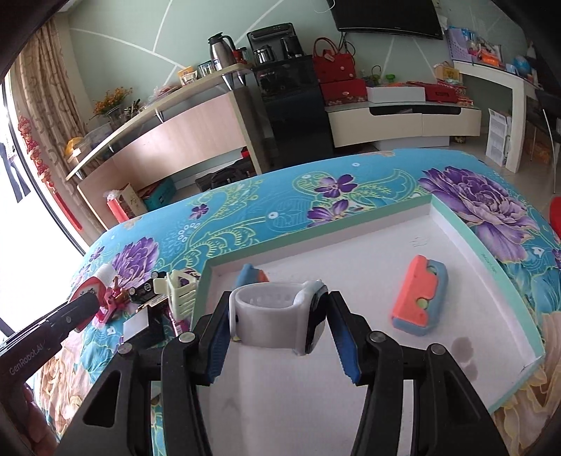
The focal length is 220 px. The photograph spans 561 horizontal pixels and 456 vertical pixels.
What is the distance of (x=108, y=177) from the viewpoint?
122.3 cm

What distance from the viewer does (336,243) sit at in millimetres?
242

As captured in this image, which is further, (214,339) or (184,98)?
(184,98)

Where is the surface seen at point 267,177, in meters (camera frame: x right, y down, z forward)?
(-0.023, -0.122, 0.399)

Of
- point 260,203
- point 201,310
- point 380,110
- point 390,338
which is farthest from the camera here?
point 380,110

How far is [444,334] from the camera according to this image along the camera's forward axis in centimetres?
12.8

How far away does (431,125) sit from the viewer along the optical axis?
1.017 m

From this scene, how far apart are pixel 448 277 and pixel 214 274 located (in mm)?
262

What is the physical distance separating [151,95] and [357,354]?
6.082ft

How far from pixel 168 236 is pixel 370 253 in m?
0.339

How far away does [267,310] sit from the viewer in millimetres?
85

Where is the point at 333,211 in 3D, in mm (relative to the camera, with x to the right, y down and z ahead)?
(73, -40, 285)

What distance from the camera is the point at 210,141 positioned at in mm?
1302

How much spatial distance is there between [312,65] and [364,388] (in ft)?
4.086

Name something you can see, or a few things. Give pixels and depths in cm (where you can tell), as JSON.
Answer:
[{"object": "white tray", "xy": [505, 280]}, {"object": "white watch", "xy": [276, 315], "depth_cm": 8.5}]

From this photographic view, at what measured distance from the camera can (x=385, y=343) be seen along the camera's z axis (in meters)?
0.070

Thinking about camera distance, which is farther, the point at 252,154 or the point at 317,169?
the point at 252,154

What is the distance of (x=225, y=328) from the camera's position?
0.306ft
